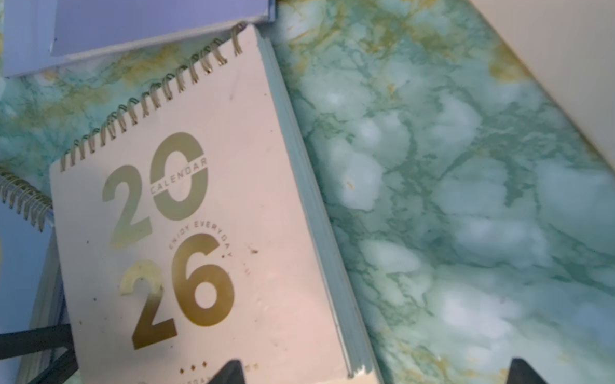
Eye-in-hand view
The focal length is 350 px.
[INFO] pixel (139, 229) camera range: 18.3 cm
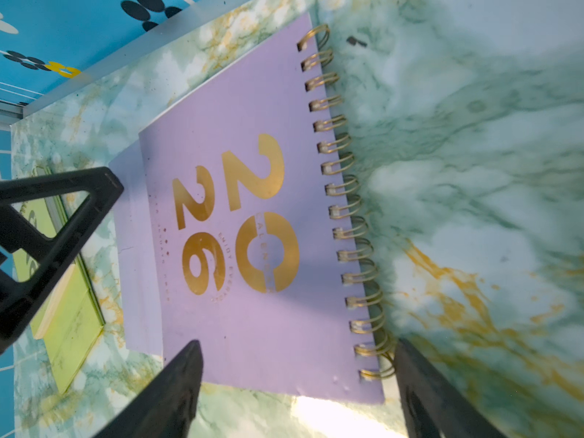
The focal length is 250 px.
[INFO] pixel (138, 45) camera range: 22.9 cm
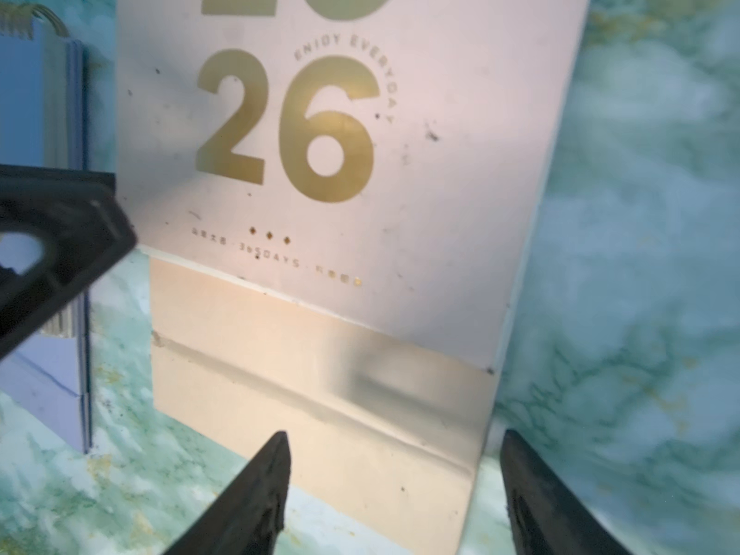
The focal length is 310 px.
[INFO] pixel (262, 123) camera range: 9.8 cm
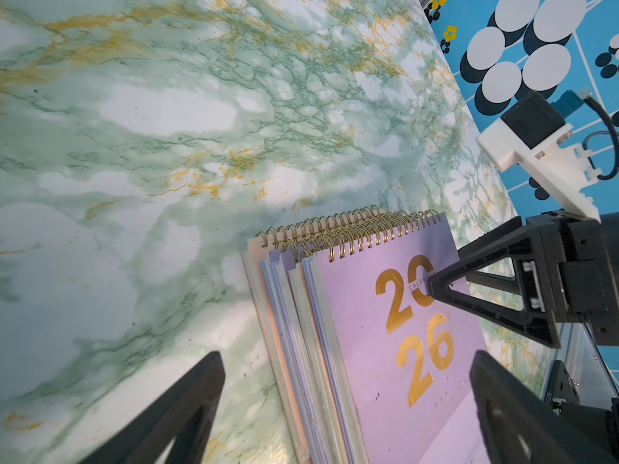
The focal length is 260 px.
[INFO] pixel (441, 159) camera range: 39.3 cm
